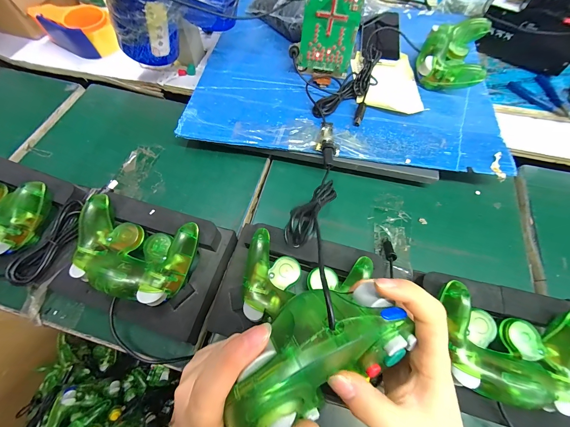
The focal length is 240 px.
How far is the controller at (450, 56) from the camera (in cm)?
43.4
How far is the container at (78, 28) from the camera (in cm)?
49.7
